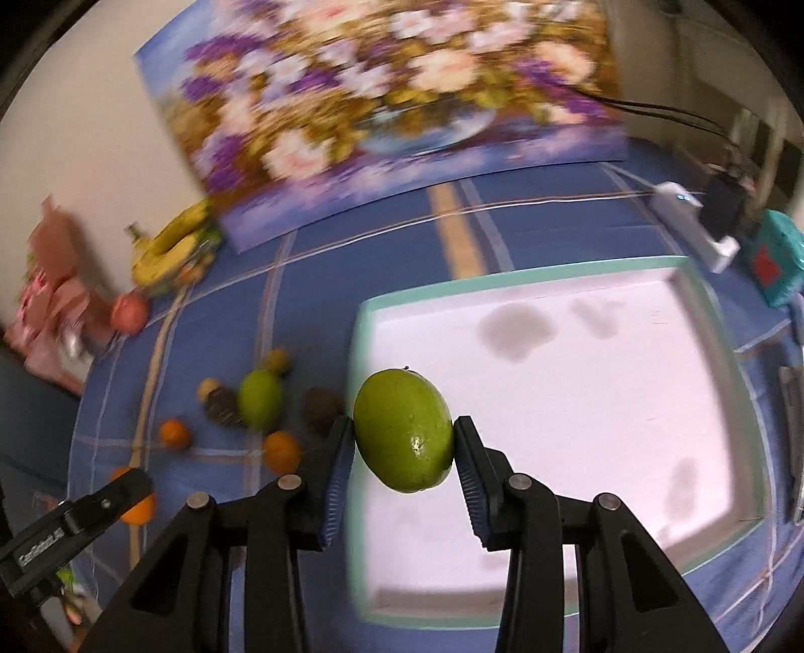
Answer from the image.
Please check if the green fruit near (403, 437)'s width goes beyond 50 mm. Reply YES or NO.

NO.

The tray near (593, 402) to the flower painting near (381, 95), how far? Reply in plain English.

About 359 mm apart.

